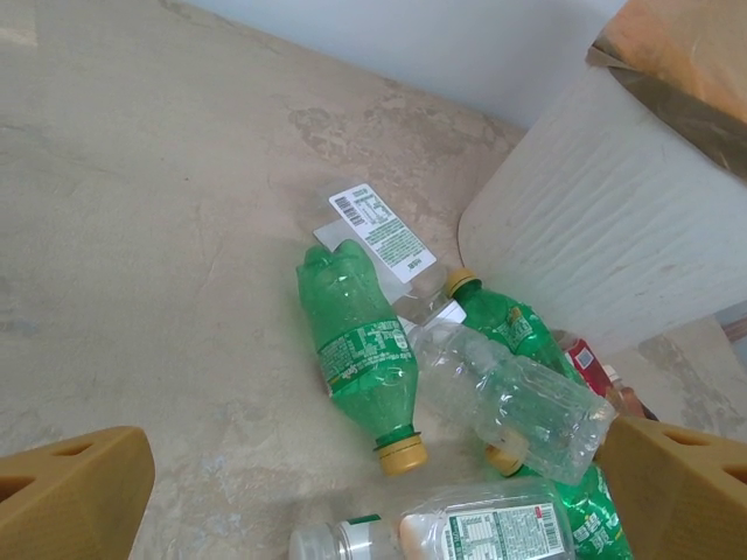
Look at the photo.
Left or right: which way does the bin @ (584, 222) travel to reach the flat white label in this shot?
left
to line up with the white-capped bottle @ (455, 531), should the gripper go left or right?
right
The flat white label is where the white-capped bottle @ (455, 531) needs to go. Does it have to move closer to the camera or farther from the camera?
farther
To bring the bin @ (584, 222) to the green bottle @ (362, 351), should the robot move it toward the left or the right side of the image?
left
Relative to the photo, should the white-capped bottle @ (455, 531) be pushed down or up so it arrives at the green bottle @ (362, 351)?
up
